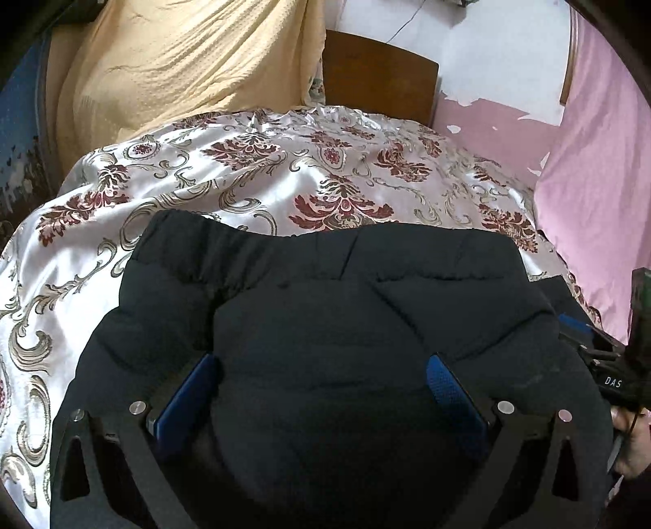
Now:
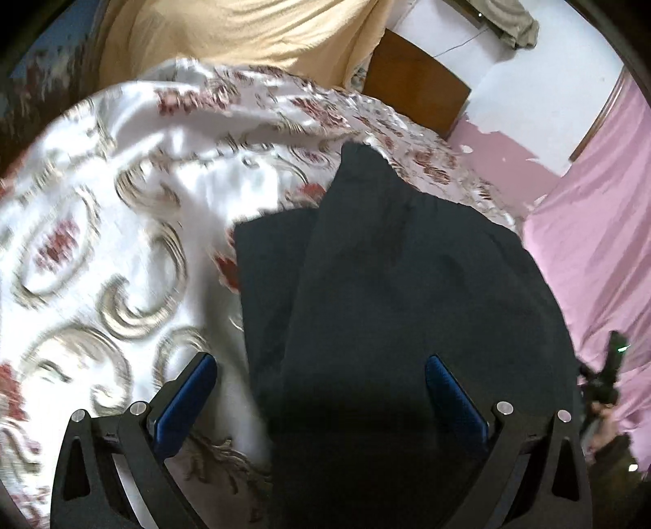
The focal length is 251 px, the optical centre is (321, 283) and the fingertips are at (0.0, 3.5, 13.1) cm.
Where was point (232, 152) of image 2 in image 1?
[110, 257]
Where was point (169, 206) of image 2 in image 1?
[42, 353]
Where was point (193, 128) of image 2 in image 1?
[76, 245]
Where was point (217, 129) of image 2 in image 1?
[92, 239]
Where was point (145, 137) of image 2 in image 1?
[41, 273]
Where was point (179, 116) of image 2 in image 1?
[58, 240]
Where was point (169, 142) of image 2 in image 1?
[56, 272]
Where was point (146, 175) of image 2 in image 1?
[28, 326]
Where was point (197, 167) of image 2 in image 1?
[71, 294]
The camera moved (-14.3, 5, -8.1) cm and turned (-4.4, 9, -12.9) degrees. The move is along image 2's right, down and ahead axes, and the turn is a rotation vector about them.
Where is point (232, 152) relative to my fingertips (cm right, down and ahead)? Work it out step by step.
Same point in image 1: (110, 257)
Lens distortion: too large to triangulate
Estimated depth ≈ 23.2 cm
Right of the camera ≈ -9.7 cm
Down from the camera ≈ -14.2 cm
From the fingertips = (right, down, depth) − fingertips = (-9.7, -14.2, 23.2) − (0.0, 3.5, 13.1) = (-9.7, -17.7, 10.1) cm
Would the fingertips close on that exact spot? no
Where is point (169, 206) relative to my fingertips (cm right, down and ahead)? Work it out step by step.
Same point in image 1: (42, 353)
Lens distortion: too large to triangulate
Estimated depth ≈ 14.1 cm
Right of the camera ≈ -10.3 cm
Down from the camera ≈ -5.2 cm
From the fingertips = (right, down, depth) − fingertips = (-10.3, -5.2, 14.1) − (0.0, 3.5, 13.1) = (-10.3, -8.7, 1.0) cm
Would the fingertips close on that exact spot? no
